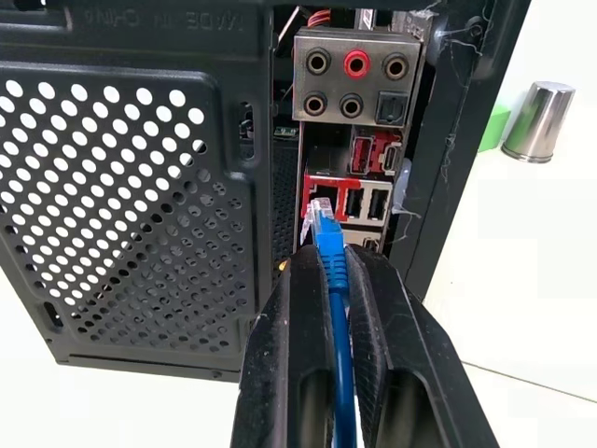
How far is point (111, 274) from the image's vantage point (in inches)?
6.40

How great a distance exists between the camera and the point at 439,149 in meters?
0.117

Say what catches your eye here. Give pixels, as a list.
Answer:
- blue ethernet cable [334,280]

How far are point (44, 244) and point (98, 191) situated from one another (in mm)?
42

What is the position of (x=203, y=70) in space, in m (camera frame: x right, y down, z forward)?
(-0.026, -0.045, 0.108)

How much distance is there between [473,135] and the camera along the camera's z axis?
0.113 metres

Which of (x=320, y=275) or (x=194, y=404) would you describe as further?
(x=194, y=404)

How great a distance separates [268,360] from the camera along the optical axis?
2.40 inches

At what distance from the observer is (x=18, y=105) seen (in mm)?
117

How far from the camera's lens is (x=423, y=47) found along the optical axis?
0.337 feet

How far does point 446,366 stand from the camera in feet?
0.198

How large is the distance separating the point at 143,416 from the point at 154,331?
48 millimetres

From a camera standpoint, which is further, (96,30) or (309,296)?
(96,30)

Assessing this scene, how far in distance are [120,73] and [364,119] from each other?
0.075 meters

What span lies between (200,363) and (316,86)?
0.160 metres

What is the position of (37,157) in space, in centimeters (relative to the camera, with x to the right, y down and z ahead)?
(-9.0, -2.4, 12.8)

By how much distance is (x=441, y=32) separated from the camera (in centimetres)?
9.8

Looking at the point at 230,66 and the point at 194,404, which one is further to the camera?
the point at 194,404
